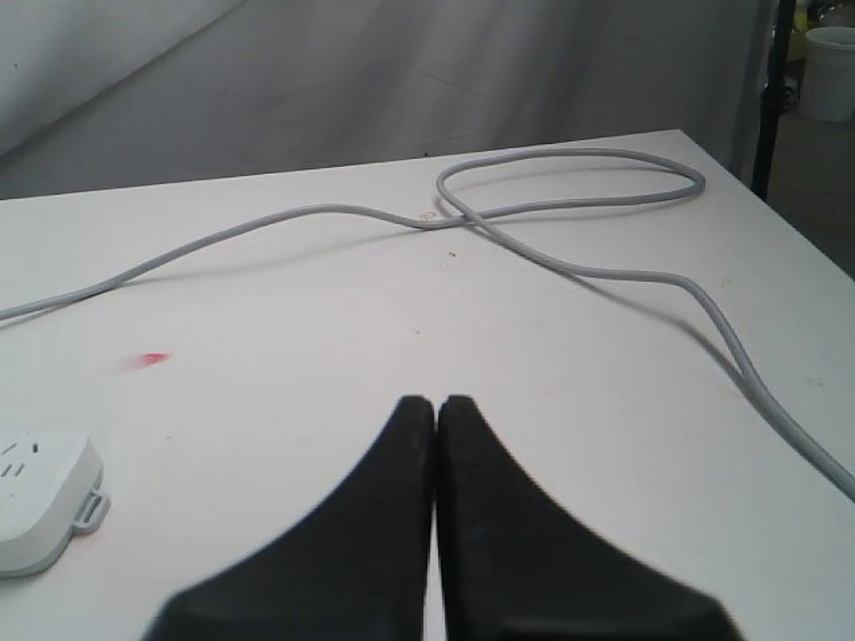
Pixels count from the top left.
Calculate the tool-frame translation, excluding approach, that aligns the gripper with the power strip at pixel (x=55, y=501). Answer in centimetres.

Shift 16.6 centimetres to the left and 11.9 centimetres down.

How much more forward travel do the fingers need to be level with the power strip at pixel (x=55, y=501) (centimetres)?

Approx. 14.7 centimetres.

